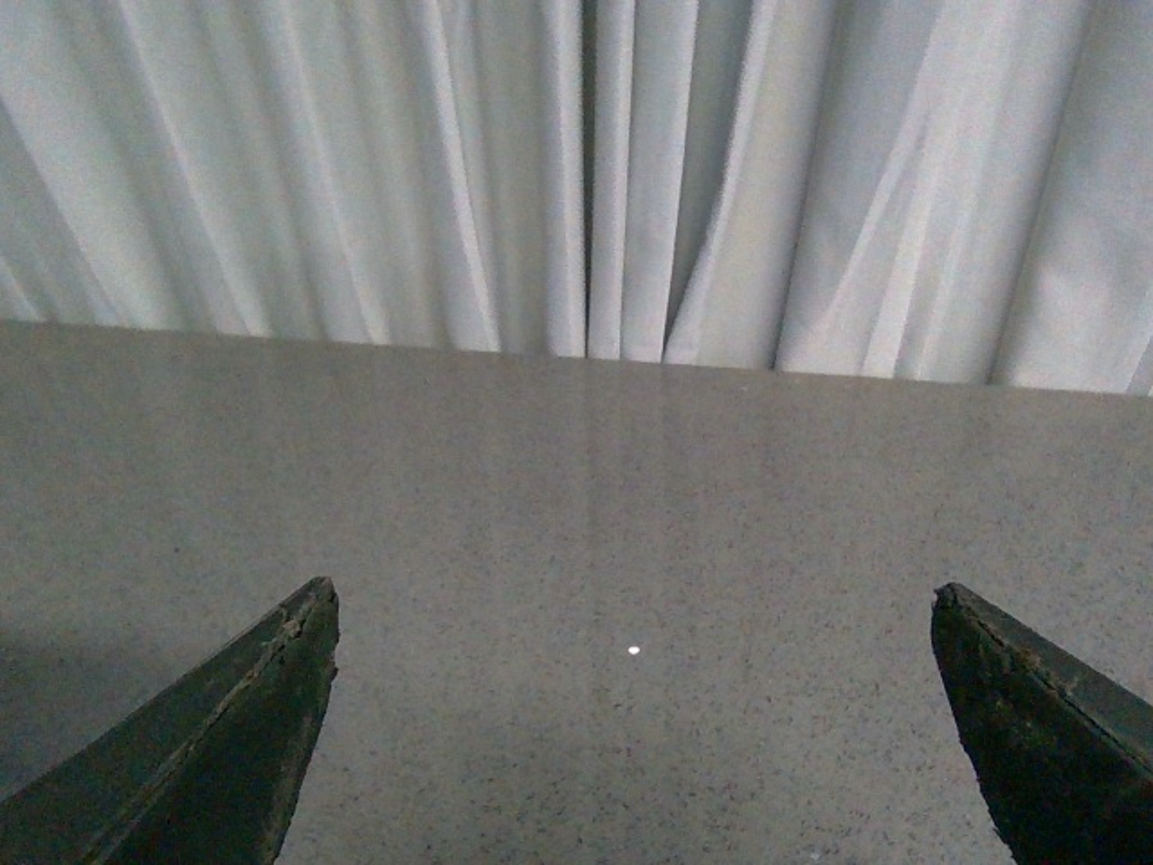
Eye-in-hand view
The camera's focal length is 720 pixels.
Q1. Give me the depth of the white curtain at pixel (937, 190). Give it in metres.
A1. 0.516 meters from the camera.

